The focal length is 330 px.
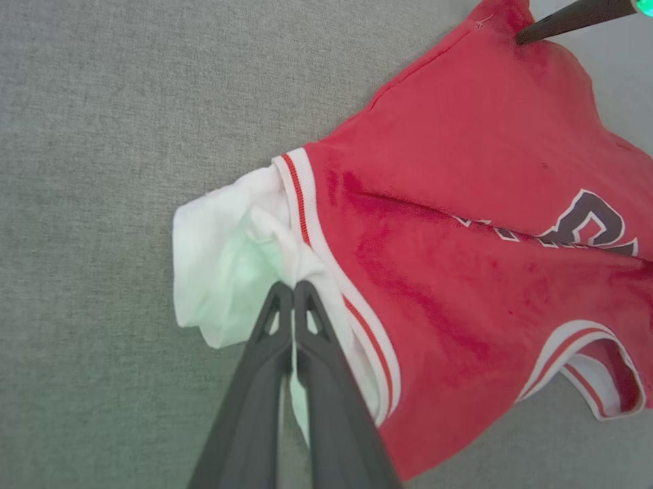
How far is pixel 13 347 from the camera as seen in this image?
4.18 inches

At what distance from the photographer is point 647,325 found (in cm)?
24.5

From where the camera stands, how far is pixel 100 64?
13.9cm

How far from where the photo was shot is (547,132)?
24.2cm

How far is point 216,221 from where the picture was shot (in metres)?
0.119

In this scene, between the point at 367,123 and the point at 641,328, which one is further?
the point at 641,328

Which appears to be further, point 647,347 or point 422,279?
point 647,347

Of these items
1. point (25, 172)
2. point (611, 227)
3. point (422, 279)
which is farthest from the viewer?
point (611, 227)

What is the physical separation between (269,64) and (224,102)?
0.122 ft

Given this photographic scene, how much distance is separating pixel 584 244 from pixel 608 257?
2.9cm

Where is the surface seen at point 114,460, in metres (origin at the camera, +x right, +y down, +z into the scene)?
(-0.076, 0.078, 0.113)

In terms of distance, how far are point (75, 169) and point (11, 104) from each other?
40mm

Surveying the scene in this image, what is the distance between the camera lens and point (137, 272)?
12.6 centimetres

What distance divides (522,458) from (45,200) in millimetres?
269

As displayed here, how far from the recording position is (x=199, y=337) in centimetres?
13.1

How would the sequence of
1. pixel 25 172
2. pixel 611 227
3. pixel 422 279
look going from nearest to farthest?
pixel 25 172 < pixel 422 279 < pixel 611 227

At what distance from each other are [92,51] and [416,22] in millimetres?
212

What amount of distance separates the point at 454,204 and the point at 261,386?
15.2 centimetres

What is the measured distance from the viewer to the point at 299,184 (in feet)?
0.471

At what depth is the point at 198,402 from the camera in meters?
0.127

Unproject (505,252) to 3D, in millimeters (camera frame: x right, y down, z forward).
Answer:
(100, 5, 195)

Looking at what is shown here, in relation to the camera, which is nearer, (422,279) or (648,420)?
(422,279)

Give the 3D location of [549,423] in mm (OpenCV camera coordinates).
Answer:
(132, 107, 208)
